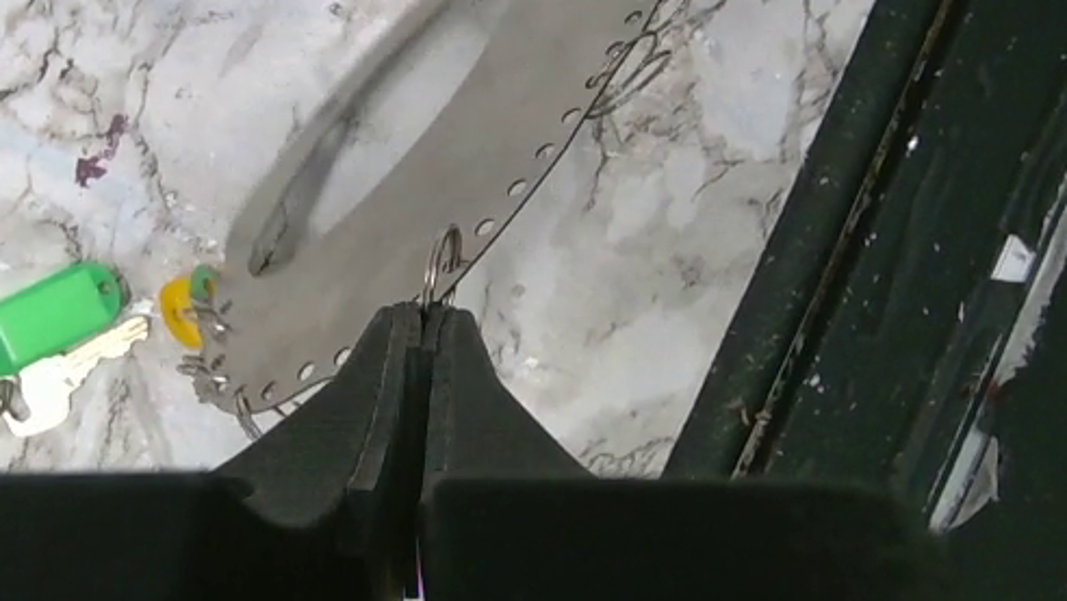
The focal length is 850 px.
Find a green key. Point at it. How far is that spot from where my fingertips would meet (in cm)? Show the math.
Where the fingertips would meet: at (428, 329), depth ≈ 14.9 cm
Green key: at (76, 302), depth ≈ 25.8 cm
Ahead = object depth - fingertip depth = 25.8 - 14.9 = 10.9 cm
Right of the fingertips ≈ -11.2 cm
Down from the fingertips ≈ 0.6 cm
Total distance = √(ahead² + right² + down²) = √(10.9² + (-11.2)² + 0.6²) = 15.6 cm
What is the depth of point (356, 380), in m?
0.11
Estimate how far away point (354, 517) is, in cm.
6.2
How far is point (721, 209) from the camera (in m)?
0.28
